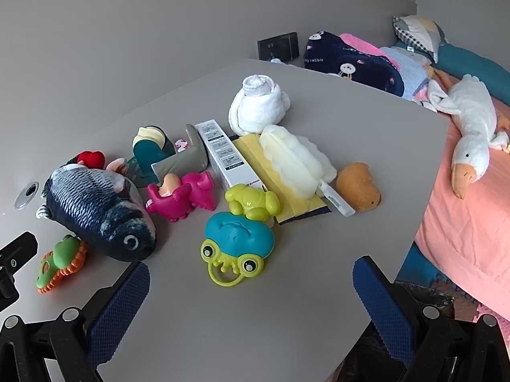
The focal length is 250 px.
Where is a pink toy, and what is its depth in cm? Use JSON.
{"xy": [202, 183], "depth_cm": 21.7}
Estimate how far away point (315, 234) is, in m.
0.201
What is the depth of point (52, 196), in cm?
20.5
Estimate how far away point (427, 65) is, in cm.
108.4
